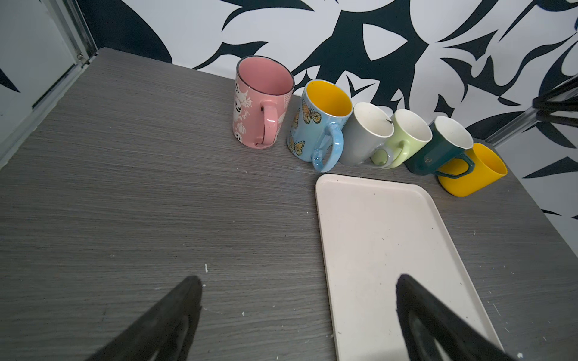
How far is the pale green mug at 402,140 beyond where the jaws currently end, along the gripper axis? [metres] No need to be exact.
0.30 metres
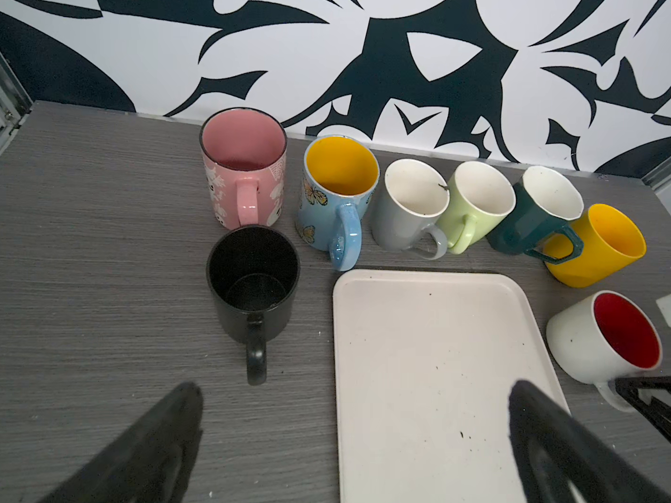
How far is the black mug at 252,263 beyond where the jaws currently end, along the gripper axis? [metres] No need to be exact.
0.23 metres
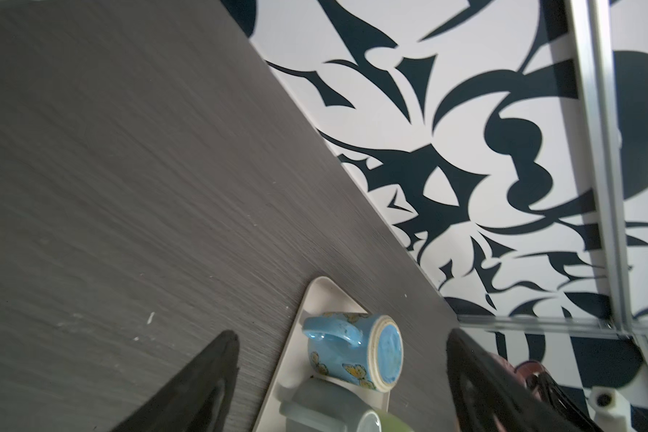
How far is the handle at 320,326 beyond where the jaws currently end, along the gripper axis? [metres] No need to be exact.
0.15 metres
